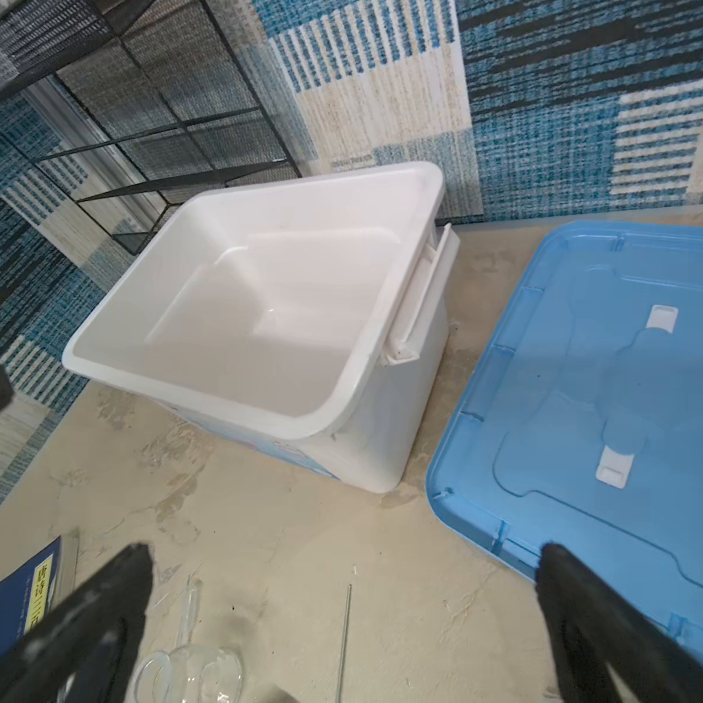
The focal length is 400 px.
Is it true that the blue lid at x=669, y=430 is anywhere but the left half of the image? yes
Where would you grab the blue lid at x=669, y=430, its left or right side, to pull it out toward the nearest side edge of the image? right
